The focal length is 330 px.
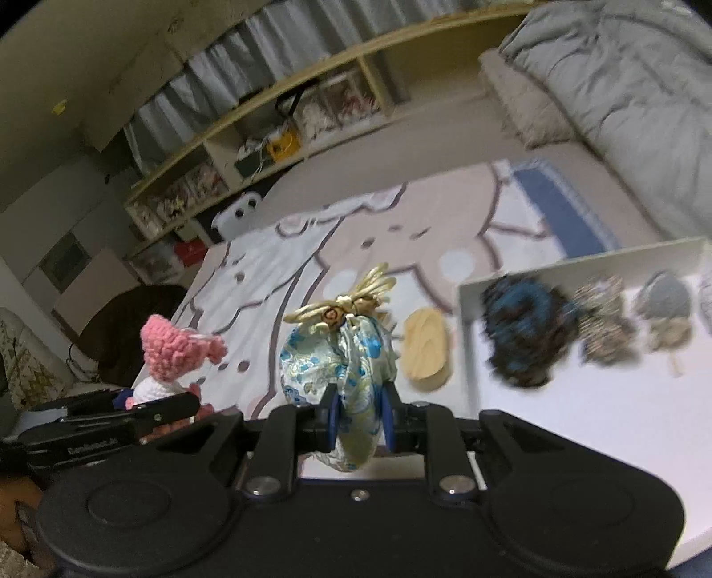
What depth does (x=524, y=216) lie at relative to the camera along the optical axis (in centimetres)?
39.2

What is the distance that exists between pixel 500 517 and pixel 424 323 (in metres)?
0.30

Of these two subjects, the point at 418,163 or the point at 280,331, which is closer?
the point at 280,331

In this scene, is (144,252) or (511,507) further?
(144,252)

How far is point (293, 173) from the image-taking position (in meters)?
1.05

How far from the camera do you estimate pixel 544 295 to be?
23.3 cm

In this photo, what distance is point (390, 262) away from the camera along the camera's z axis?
46.2 cm

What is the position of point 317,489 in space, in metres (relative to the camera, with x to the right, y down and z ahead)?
(-0.009, 0.034, 0.056)

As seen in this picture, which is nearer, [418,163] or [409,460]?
[409,460]

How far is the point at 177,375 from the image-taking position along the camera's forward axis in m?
0.20

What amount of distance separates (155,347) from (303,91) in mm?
1133

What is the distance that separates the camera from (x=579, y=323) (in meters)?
0.24

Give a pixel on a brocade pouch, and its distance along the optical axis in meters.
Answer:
(338, 360), 0.134 meters

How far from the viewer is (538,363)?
0.760 ft

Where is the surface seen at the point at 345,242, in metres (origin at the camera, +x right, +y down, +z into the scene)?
(-0.030, -0.111, 0.549)

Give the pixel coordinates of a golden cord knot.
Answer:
[352, 298]

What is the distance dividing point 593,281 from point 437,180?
0.37 meters

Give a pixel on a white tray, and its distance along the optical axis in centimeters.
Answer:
(579, 418), 21.1 centimeters

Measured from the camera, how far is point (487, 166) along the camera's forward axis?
0.52 metres

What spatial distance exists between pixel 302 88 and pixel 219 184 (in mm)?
549
